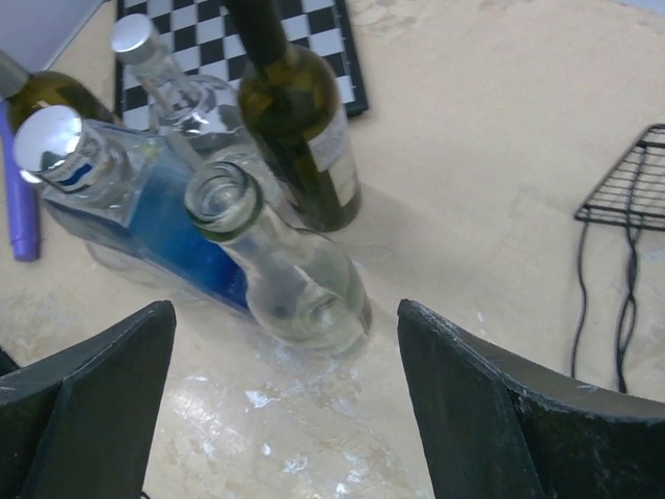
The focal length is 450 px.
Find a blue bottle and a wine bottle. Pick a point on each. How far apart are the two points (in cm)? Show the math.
Blue bottle: at (109, 171), depth ≈ 20.8 cm
Wine bottle: at (32, 90), depth ≈ 34.6 cm
Offset across the image ≈ 14.5 cm
Depth offset = 34.6 - 20.8 = 13.8 cm
Distance = √(offset across the image² + depth offset²) = √(14.5² + 13.8²) = 20.0 cm
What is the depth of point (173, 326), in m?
0.15
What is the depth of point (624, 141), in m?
0.44
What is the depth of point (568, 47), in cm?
48.1
